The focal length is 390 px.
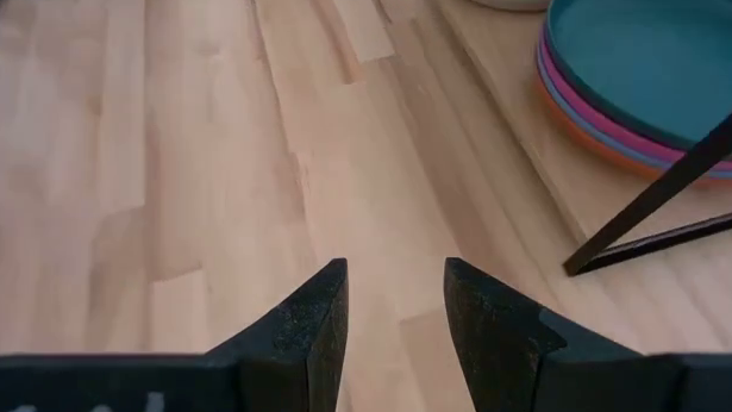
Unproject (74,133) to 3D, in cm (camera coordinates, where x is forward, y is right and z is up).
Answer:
(38.3, -29.2, 7.2)

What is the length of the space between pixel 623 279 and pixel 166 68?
1.566 feet

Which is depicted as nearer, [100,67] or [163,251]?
[163,251]

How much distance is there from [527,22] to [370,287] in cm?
27.9

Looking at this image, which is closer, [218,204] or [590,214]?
[590,214]

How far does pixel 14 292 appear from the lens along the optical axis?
1.001 ft

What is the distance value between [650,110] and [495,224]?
0.13 meters

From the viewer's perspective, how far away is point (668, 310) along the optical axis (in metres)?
0.27

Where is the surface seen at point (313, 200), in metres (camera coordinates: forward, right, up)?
(0.329, -0.045, 0.005)

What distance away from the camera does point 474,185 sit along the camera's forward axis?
0.33 m

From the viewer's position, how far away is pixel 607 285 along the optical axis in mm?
280

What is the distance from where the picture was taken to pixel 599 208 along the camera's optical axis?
0.854 feet

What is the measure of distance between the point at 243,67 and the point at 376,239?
0.815 ft

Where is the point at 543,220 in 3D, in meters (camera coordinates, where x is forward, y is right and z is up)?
(0.307, 0.141, -0.012)

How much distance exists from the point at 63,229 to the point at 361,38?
0.34m

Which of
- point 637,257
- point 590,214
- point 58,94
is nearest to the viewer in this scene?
point 590,214

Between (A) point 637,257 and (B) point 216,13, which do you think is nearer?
(A) point 637,257

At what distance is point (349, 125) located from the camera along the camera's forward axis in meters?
0.37

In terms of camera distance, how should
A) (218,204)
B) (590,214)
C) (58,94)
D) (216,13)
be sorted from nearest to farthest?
(590,214)
(218,204)
(58,94)
(216,13)

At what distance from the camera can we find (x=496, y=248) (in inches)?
11.75

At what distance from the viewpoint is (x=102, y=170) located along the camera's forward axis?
1.177 ft

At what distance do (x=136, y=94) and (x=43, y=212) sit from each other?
14.6cm

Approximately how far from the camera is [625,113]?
8.70 inches
